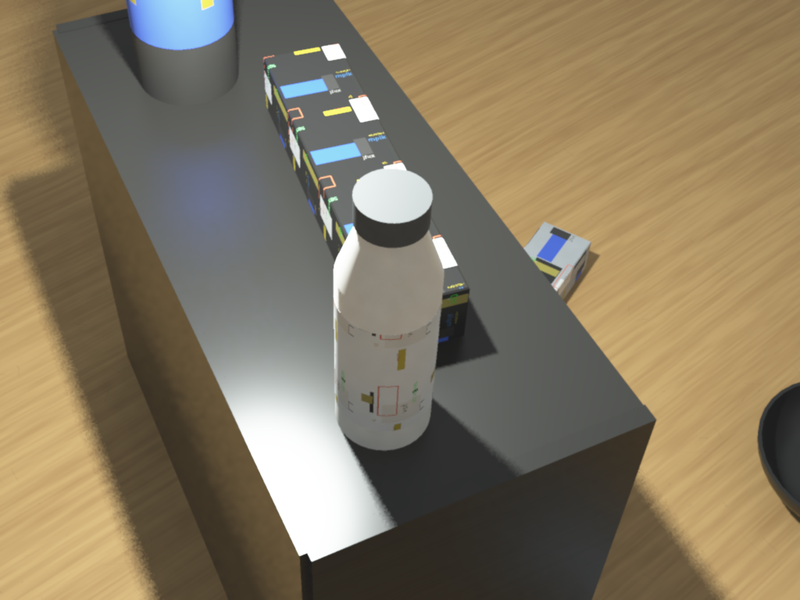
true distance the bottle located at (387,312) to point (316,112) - 20.6 cm
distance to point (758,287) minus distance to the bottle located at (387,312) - 60.0 cm
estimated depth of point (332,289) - 56.8 cm
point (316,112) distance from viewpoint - 60.5 cm
